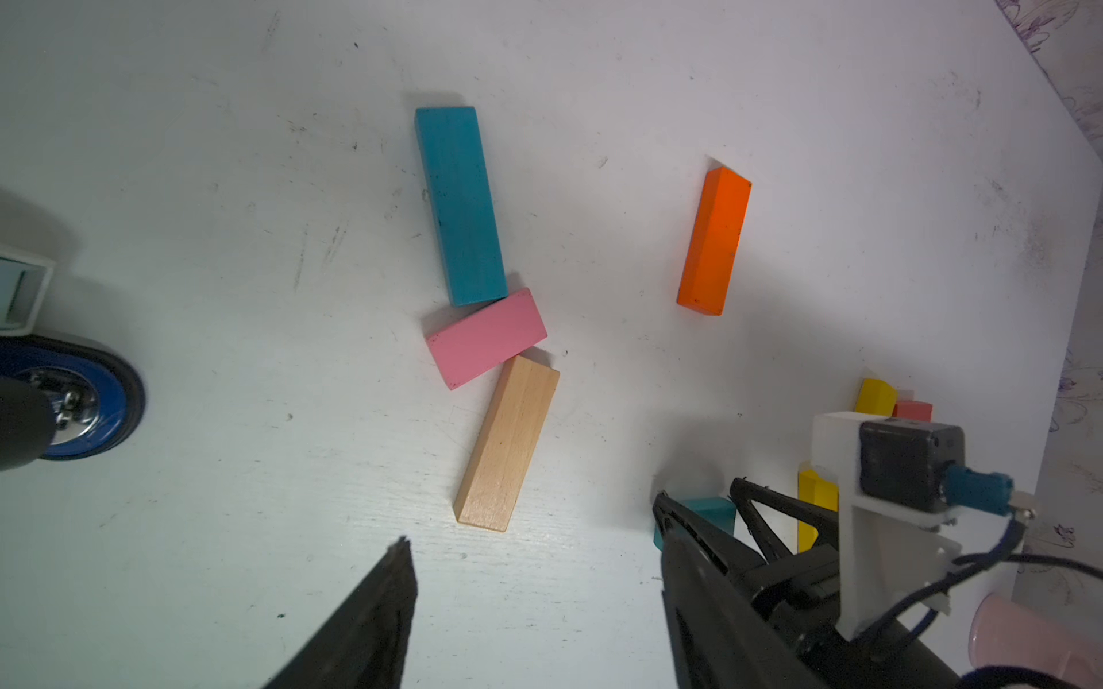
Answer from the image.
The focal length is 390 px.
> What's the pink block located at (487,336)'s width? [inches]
Approximately 1.1 in.
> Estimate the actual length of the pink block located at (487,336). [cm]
Approximately 5.9 cm.
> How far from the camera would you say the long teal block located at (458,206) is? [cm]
Approximately 19.1 cm.
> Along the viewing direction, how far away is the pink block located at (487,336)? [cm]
Approximately 20.0 cm.
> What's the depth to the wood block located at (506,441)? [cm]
Approximately 20.9 cm.
